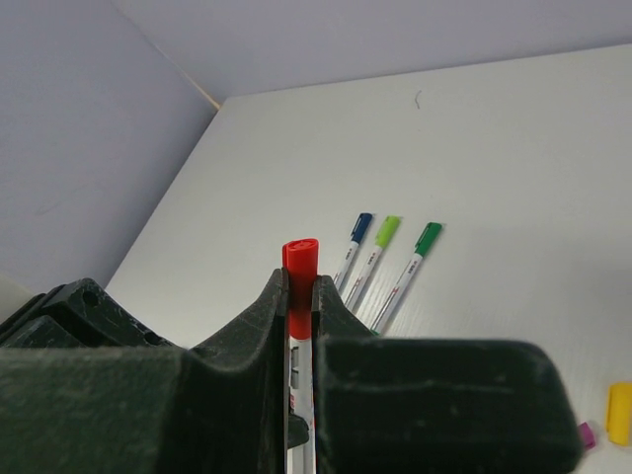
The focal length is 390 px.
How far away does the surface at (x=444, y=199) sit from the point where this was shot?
The surface at (x=444, y=199) appears at a camera distance of 0.435 m.
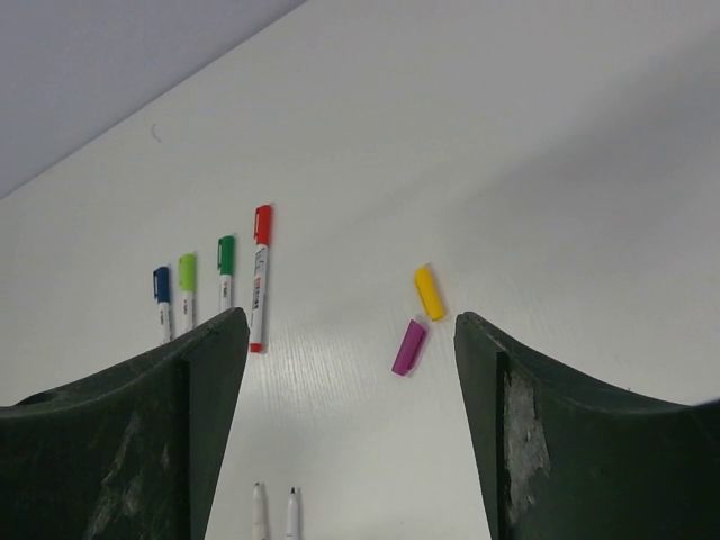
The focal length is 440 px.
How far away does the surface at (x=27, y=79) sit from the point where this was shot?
The surface at (x=27, y=79) appears at a camera distance of 0.502 m.
